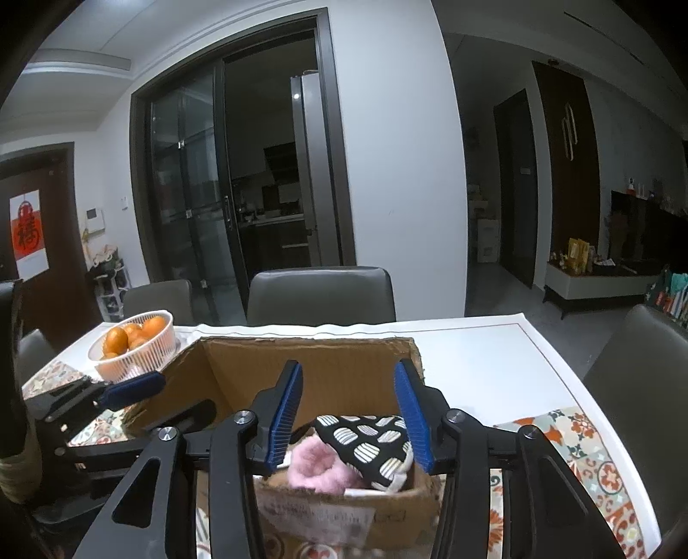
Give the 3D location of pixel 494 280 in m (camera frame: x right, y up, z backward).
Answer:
(1.647, 0.182, -2.654)

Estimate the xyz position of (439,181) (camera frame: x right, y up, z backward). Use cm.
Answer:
(44.8, 56.0, -115.6)

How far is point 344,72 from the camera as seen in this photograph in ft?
3.236

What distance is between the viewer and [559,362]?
341 millimetres

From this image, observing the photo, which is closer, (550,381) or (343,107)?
(550,381)

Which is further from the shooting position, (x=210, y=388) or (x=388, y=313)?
(x=388, y=313)

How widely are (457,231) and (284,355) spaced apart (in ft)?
4.032

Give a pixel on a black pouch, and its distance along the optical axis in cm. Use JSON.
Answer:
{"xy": [370, 443], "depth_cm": 18.0}

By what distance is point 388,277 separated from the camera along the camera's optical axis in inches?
23.31

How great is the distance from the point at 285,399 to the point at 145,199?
7.013ft

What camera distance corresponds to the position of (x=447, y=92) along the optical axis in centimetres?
96.0

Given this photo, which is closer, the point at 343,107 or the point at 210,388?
the point at 210,388

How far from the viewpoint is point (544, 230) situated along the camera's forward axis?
6.289ft

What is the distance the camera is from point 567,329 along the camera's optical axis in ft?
5.056

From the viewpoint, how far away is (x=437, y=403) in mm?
87

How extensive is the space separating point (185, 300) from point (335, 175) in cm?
92.3

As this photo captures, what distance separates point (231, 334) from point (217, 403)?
0.337 metres

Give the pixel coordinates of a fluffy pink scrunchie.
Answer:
(318, 471)

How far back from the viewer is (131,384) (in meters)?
0.133
